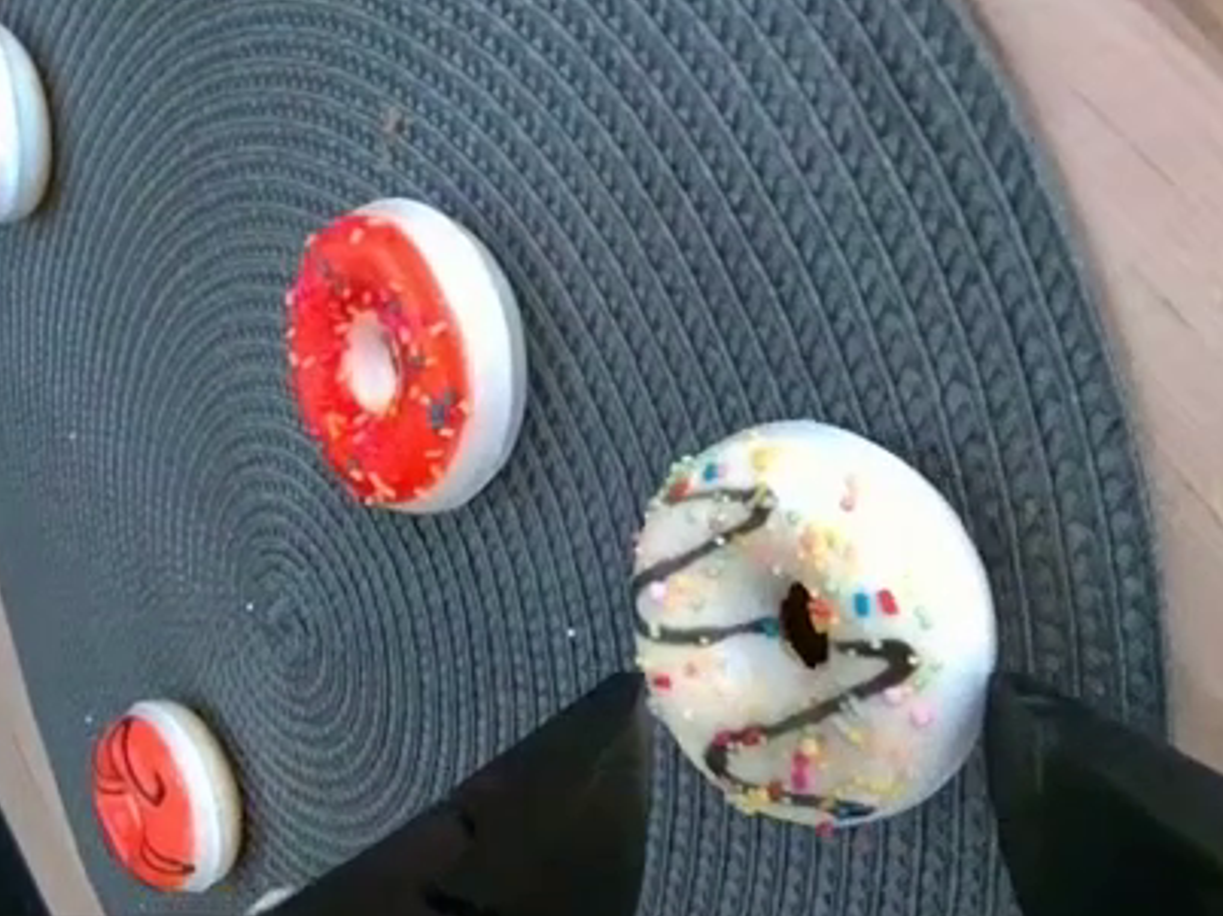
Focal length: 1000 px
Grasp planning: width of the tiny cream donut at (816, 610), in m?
I'd say 0.040 m.
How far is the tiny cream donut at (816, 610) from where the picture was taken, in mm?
Depth: 107 mm.
